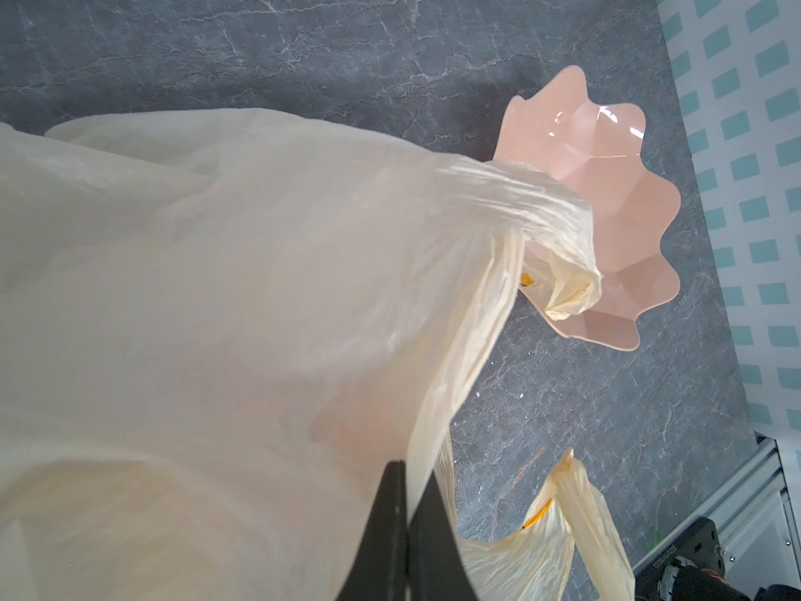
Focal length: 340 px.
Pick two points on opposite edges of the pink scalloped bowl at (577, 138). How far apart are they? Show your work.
Real span ≈ 25.8 cm
Opposite edges: (561, 71), (628, 350)
Span in pixels = sqrt((628 - 561)^2 + (350 - 71)^2) = 287 px
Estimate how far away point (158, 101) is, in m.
0.238
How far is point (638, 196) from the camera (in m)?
0.384
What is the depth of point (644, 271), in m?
0.374
